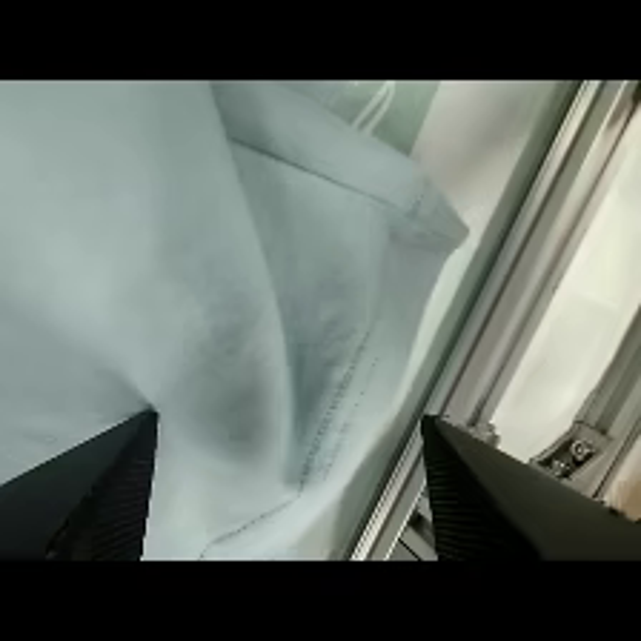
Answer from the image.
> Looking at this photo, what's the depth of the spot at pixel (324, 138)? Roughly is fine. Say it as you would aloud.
Eighteen centimetres.
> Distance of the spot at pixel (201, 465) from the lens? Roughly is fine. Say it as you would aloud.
Twenty centimetres.
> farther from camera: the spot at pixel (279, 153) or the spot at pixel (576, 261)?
The spot at pixel (576, 261).
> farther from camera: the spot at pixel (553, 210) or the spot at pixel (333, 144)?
The spot at pixel (553, 210).
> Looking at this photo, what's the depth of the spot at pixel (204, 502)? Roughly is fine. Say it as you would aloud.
Twenty centimetres.
